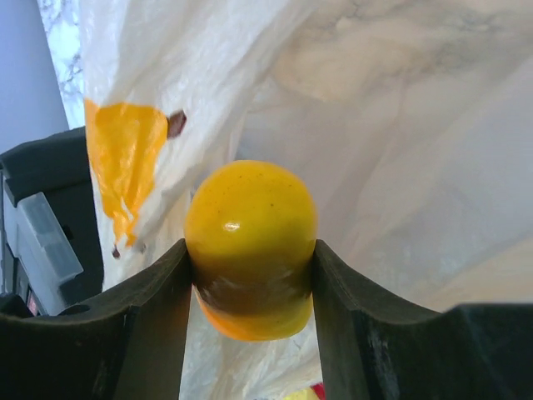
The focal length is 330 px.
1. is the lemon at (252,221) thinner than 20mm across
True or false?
false
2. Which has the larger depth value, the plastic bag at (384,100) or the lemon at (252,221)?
the plastic bag
